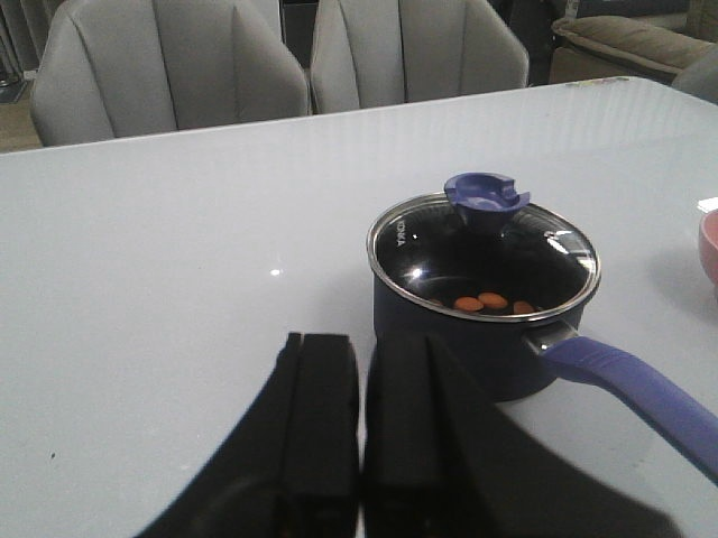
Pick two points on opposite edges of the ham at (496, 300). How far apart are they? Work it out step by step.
True span ≈ 2.3 cm
Edge pixels: (479, 300), (507, 300)
Span in the image = 507 - 479 = 28 px
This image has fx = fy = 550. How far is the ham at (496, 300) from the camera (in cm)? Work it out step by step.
Depth = focal length × true span / span in the image = 550 × 2.3 / 28 = 45.2 cm
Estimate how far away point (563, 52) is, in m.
1.66
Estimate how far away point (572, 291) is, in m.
0.39
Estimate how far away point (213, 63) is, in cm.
103.2
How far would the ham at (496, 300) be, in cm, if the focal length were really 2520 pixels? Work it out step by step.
Depth = focal length × true span / span in the image = 2520 × 2.3 / 28 = 207.0 cm
